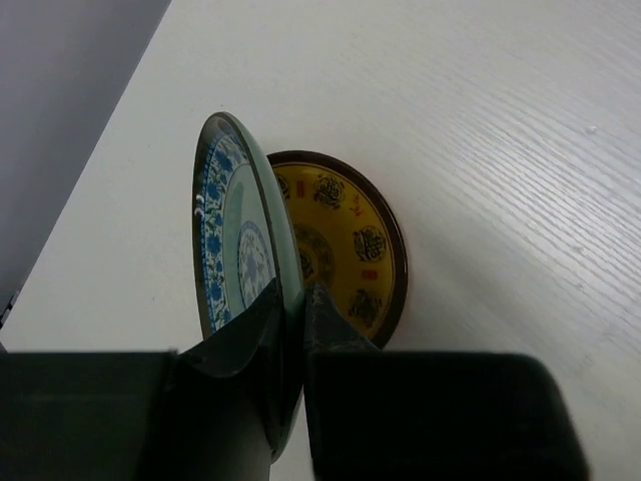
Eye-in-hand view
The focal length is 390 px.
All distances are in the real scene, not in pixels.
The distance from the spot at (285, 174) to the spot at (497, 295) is 149 millimeters.
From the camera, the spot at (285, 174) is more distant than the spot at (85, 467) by 233 millimeters.
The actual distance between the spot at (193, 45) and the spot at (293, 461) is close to 317 millimeters.
